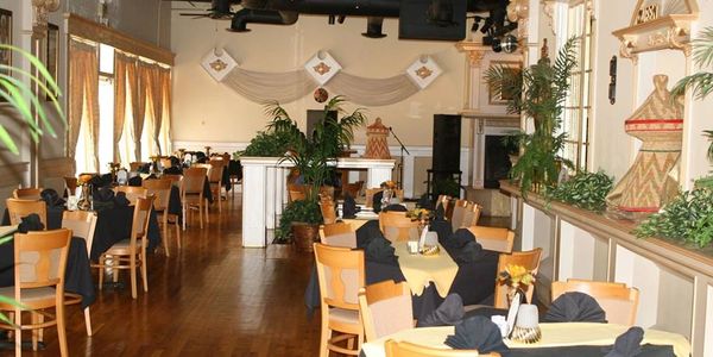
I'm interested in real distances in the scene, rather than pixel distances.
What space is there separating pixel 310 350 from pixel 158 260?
423 cm

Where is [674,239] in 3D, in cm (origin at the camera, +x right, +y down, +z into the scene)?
(166, 32, 461)

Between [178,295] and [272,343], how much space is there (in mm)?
1941

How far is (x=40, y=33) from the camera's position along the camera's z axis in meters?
10.5

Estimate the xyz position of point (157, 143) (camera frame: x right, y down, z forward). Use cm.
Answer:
(-399, -70, 1766)

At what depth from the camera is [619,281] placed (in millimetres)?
5695

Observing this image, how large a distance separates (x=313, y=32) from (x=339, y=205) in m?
9.81

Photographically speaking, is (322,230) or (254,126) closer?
(322,230)

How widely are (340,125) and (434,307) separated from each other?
636 centimetres

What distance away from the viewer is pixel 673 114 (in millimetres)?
5645

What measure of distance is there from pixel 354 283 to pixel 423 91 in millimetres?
14432

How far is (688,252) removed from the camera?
418cm

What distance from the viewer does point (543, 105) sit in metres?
8.02

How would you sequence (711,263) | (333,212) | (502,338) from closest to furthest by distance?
1. (502,338)
2. (711,263)
3. (333,212)

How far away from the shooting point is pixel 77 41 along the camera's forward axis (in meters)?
13.0

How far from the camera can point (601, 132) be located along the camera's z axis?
7266 mm

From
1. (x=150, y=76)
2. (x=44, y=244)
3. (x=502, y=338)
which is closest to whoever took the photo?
(x=502, y=338)

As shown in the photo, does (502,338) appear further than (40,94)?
No

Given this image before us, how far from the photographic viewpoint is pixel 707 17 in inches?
202

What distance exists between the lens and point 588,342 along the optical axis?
324 cm

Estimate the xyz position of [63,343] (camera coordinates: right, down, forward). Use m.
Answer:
(-1.85, 1.04, 5.57)

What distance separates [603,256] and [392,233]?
166 centimetres

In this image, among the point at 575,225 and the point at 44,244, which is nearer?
the point at 44,244
